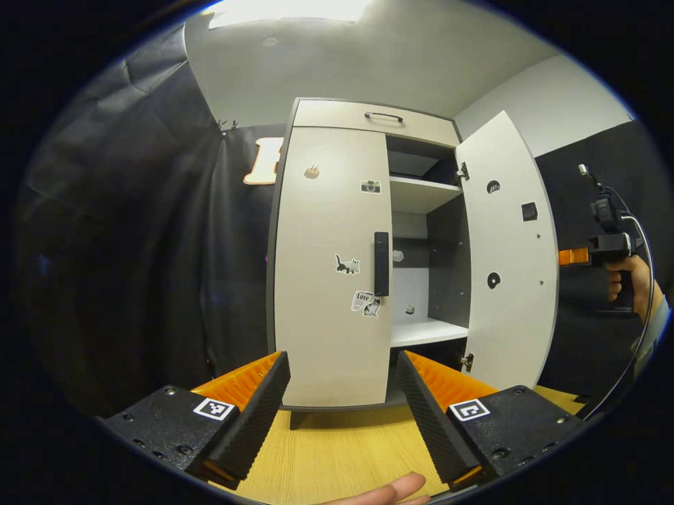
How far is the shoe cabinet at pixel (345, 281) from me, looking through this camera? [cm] 45.9 centimeters
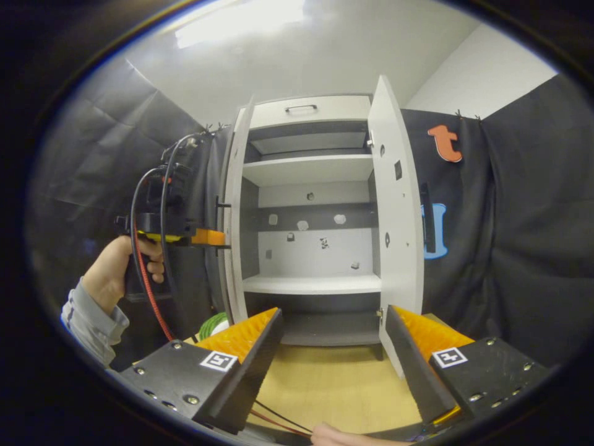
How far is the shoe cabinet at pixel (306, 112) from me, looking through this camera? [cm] 54.6 centimeters
